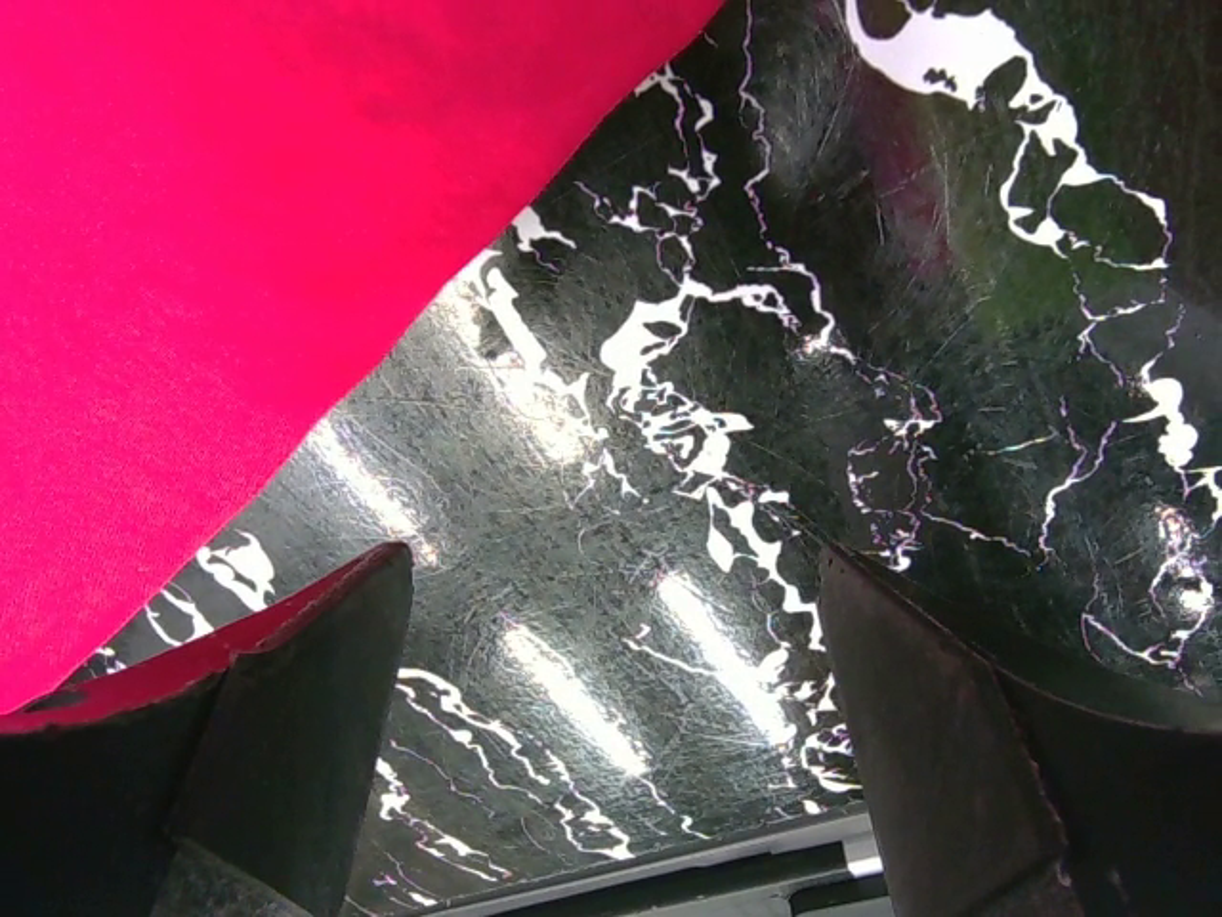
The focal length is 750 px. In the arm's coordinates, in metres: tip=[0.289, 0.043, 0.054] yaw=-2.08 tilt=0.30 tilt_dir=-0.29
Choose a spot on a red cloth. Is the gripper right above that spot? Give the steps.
Red cloth: at (249, 182)
Spot straight below the gripper: (624, 438)
Gap right in the image ~ -0.078 m
Gap up in the image ~ 0.063 m
Image right, in the arm's axes = (cos(yaw), sin(yaw)) = (cos(-2.08), sin(-2.08)) = (-0.487, -0.873)
Image up, in the arm's axes = (-sin(yaw), cos(yaw)) = (0.873, -0.487)
Move = gap right * image right + gap up * image up = -0.078 * (-0.487, -0.873) + 0.063 * (0.873, -0.487) = (0.093, 0.037) m
Goal = tip + move = (0.289, 0.043) + (0.093, 0.037) = (0.382, 0.080) m
Length of the move = sqrt(0.093**2 + 0.037**2) = 0.100 m
Lined up (within 0.02 m)? 0.100 >= 0.02, so no
